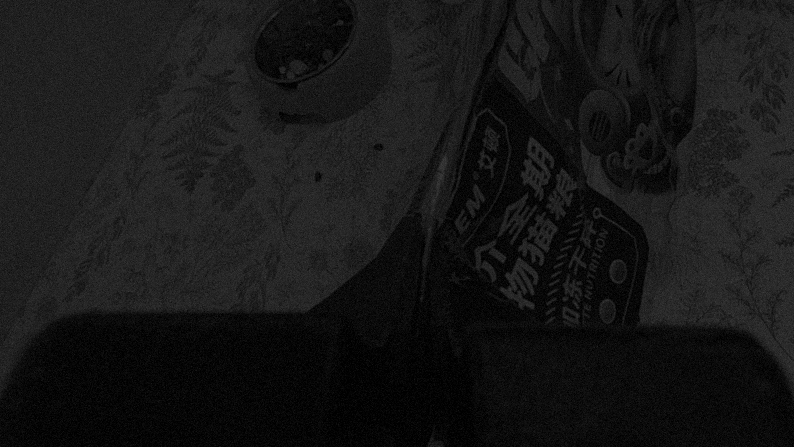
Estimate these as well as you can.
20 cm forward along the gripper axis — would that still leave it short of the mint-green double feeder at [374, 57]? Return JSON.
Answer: {"answer": true}
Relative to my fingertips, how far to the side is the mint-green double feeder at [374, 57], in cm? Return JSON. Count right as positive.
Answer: {"right_cm": -5.5}
